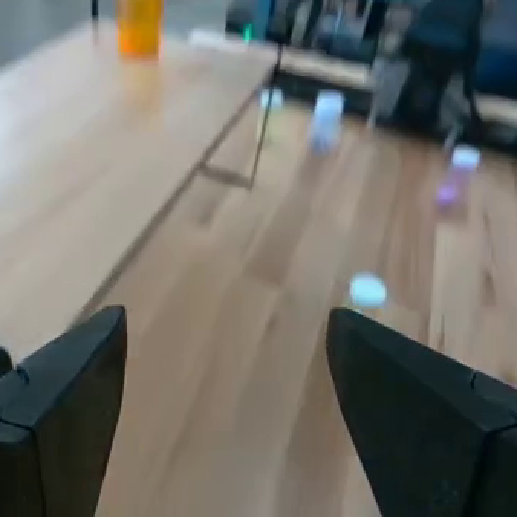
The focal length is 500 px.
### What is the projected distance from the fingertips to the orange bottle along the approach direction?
38.7 cm

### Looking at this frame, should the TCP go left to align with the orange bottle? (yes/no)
yes

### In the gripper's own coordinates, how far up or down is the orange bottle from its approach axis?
7.5 cm up

